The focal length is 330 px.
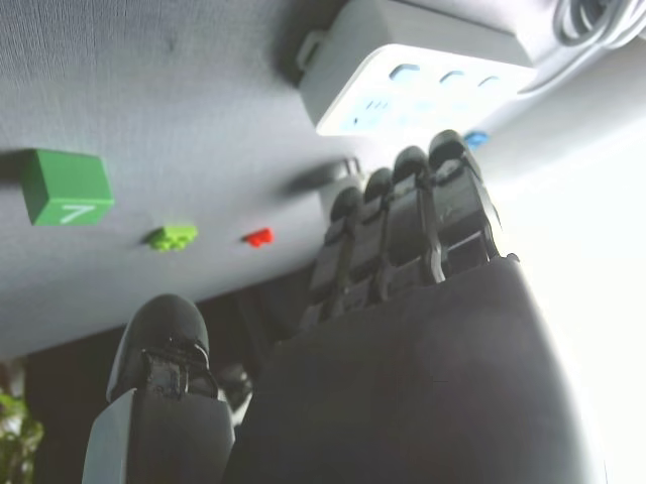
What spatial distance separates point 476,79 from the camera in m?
0.183

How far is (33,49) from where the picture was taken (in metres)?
0.102

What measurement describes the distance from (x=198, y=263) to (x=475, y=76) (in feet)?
1.236

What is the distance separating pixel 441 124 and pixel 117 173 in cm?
19.9

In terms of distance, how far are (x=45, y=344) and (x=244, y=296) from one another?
16.62 inches

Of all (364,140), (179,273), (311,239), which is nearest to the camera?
(364,140)

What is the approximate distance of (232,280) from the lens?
0.636 m

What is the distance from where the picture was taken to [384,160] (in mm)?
346

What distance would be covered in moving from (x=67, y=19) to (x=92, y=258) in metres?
0.228

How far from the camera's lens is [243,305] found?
852 mm

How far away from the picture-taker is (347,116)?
0.162 meters

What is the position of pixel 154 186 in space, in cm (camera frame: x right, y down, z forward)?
(-11.9, -4.1, 20.8)

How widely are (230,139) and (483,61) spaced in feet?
0.481

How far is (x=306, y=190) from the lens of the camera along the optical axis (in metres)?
0.334

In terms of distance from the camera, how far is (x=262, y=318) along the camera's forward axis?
0.870m

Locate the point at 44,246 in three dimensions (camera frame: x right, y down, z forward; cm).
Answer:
(-20.3, -0.3, 22.0)

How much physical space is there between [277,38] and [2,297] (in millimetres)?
315

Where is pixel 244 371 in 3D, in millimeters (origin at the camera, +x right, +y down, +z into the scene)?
(-241, 300, 813)

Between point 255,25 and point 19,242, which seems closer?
point 255,25

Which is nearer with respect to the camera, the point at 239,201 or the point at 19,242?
the point at 19,242

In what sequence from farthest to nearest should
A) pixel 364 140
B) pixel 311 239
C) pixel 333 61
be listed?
pixel 311 239 > pixel 364 140 > pixel 333 61

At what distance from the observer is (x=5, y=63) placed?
0.101 metres

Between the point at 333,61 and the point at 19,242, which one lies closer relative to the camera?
the point at 333,61
